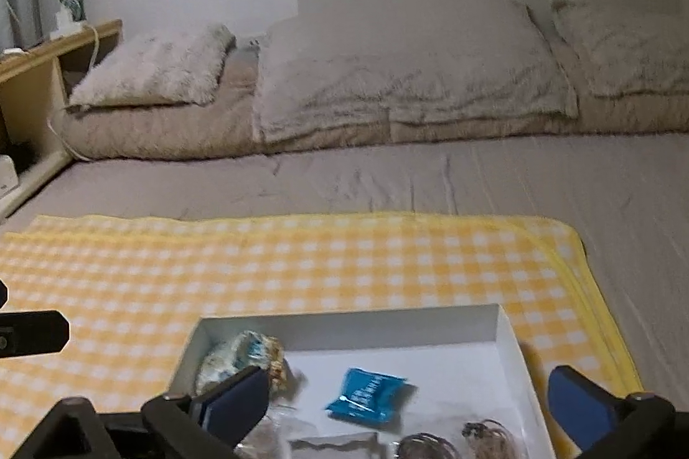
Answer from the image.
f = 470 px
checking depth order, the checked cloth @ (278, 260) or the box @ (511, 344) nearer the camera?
box
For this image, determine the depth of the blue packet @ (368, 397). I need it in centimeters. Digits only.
40
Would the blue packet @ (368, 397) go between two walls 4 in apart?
Yes
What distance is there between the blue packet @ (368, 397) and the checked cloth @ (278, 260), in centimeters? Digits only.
29
